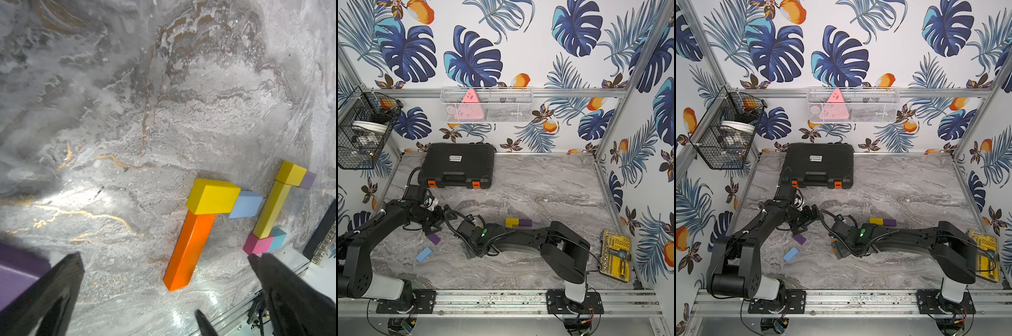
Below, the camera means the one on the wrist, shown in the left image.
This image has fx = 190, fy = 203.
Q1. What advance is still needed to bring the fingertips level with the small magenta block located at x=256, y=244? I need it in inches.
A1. approx. 5.6 in

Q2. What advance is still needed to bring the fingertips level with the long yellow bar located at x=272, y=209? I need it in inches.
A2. approx. 6.3 in

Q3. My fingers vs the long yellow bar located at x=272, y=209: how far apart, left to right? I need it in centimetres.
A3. right by 15.5 cm

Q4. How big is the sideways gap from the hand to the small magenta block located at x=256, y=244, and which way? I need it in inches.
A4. right by 5.3 in

